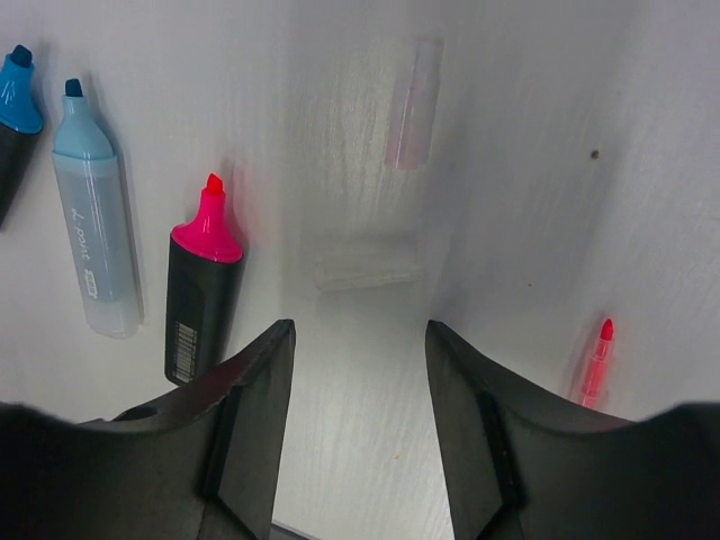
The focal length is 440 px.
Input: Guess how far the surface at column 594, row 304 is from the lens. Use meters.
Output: Estimated at 0.131 meters.
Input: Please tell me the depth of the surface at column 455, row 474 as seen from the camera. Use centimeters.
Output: 10.8 centimeters or so.
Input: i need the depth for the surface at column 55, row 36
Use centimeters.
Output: I'd say 15.0 centimeters.
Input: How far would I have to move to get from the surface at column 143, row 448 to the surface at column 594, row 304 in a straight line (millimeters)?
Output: Close to 124 millimeters.
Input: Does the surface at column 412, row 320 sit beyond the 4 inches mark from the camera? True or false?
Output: True.
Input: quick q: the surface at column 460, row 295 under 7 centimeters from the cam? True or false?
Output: False.
